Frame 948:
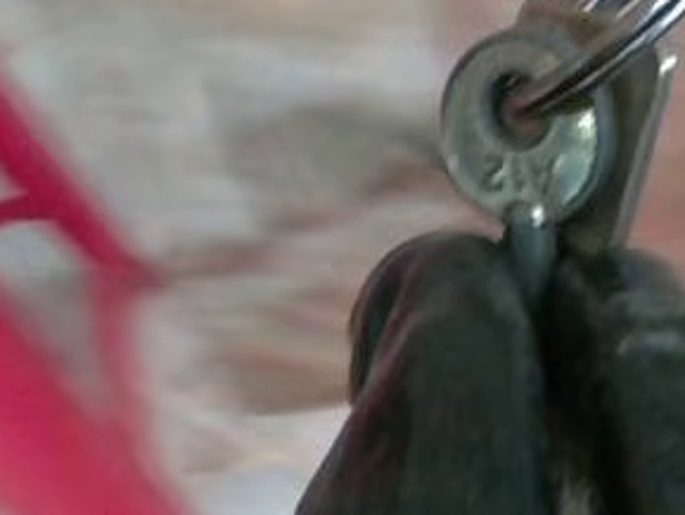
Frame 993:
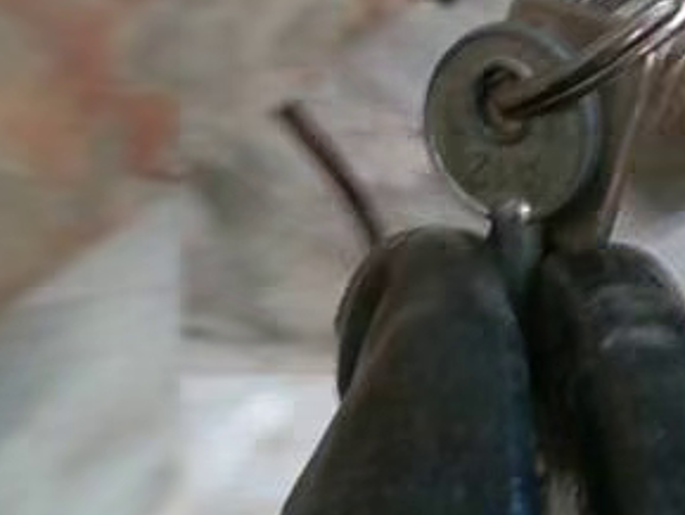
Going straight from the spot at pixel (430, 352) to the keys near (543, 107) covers 35 millimetres.
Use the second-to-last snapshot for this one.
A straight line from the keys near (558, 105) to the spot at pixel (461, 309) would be 26 millimetres long.
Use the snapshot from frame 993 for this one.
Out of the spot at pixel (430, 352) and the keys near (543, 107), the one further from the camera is the keys near (543, 107).
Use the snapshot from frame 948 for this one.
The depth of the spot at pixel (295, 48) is 376 millimetres.
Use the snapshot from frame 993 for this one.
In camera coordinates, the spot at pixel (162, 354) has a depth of 897 millimetres.
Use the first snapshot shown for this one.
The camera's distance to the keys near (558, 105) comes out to 87 millimetres.
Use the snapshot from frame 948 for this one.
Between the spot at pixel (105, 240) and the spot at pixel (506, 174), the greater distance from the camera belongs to the spot at pixel (105, 240).
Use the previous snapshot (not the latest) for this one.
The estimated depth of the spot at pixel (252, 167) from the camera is 425 millimetres.
